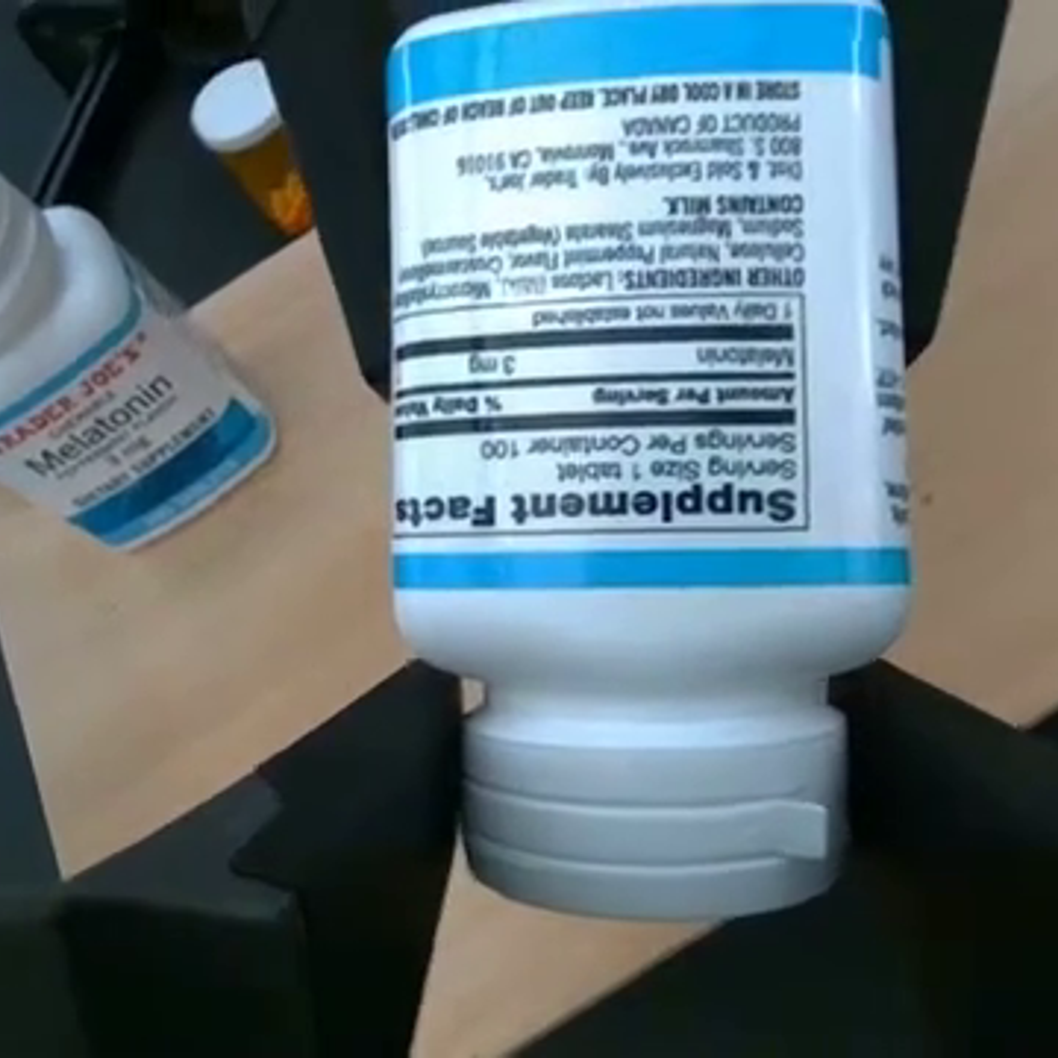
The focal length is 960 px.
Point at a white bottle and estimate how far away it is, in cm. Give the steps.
Location: (653, 568)
Opposite edges: (396, 462), (904, 456)
Apparent size = sqrt((904 - 396)**2 + (462 - 456)**2) = 508 px
Real size ~ 4.7 cm
Distance from the camera = focal length * real size / apparent size = 960 * 4.7 / 508 = 8.9 cm
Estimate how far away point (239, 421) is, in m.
0.214
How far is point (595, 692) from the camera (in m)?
0.086
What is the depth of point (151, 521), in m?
0.219
